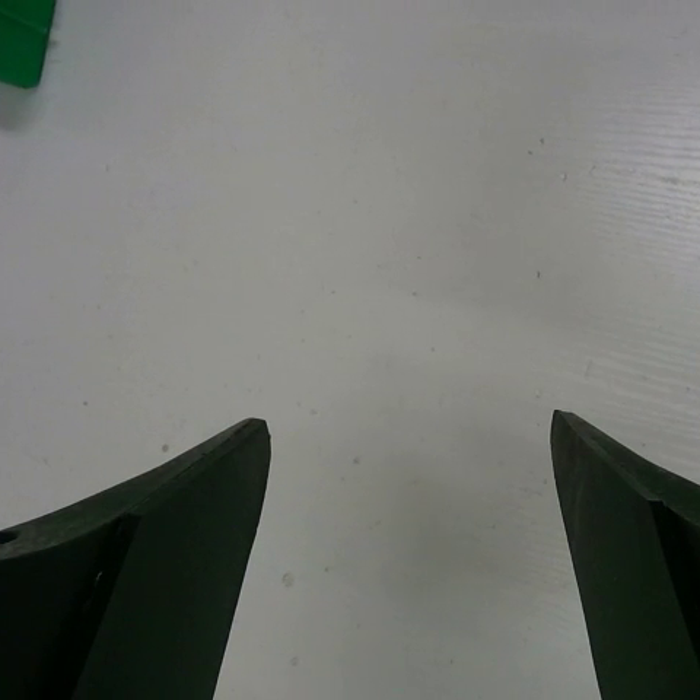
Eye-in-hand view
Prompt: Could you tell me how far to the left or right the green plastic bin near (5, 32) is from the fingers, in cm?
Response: left 24.0cm

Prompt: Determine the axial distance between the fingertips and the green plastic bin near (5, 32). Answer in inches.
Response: 10.9in

